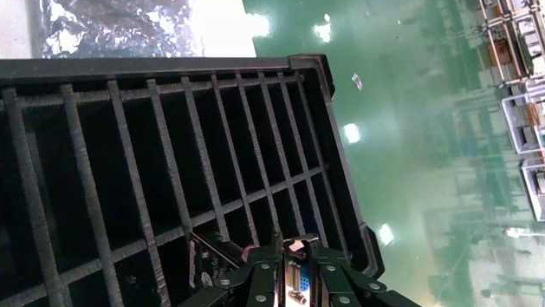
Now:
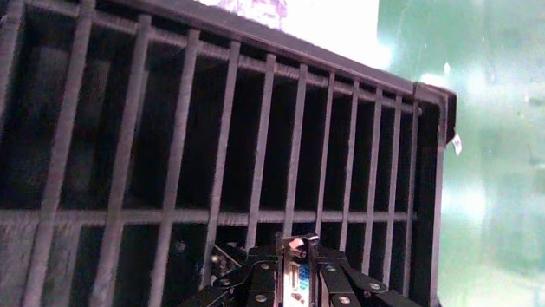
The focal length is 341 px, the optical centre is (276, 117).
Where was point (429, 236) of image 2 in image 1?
[342, 177]
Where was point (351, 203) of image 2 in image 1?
[269, 178]
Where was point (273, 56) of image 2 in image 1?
[152, 80]
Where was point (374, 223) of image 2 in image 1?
[294, 185]
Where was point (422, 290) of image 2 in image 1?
[351, 221]
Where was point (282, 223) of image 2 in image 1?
[214, 220]
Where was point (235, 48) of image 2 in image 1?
[113, 86]
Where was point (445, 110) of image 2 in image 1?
[321, 69]
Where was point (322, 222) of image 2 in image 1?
[250, 203]
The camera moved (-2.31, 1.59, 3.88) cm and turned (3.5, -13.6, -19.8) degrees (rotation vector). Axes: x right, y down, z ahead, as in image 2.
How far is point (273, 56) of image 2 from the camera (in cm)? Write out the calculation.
In image 1: (152, 80)
Lens distortion: small
Corrected for the turn = (152, 80) rotated by (-3.5, 13.6, 19.8) degrees = (252, 78)
Disparity in y = 78 - 56 = 22 px
Pixels from centre = 78 - 117 = -39 px
Depth = (focal length * move down - pixels from centre * move ahead) / disparity = (341 * 1.59 - (-39) * 3.88) / 22 = (542.19 - (-151.32)) / 22 = 693.51 / 22 = 31.5 cm
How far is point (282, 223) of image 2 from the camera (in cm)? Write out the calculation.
In image 1: (214, 220)
Lens distortion: small
Corrected for the turn = (214, 220) rotated by (-3.5, 13.6, 19.8) degrees = (259, 226)
Disparity in x = 259 - 282 = -23 px
Pixels from centre = 259 - 276 = -17 px
Depth = (focal length * move right - pixels from centre * move ahead) / disparity = (341 * (-2.31) - (-17) * 3.88) / (-23) = (-787.71 - (-65.96)) / (-23) = -721.75 / (-23) = 31.4 cm
